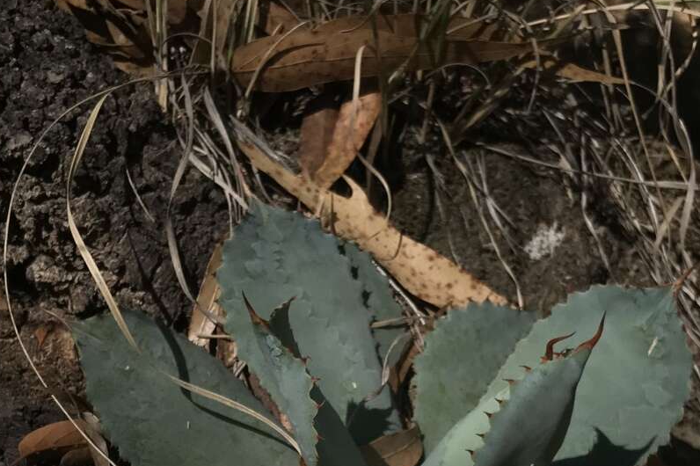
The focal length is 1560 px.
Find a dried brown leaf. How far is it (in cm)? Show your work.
Pixel: (364, 51)
Endpoints: (231, 65), (527, 43)
Size in pixels = √((527 − 231)² + (65 − 43)²) = 297 px
Real size ≈ 9.8 cm
Distance = focal length × real size / size in pixels = 1560 × 9.8 / 297 = 51.5 cm
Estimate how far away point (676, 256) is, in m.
0.545
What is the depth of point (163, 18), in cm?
49.5
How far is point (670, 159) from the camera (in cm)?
57.9
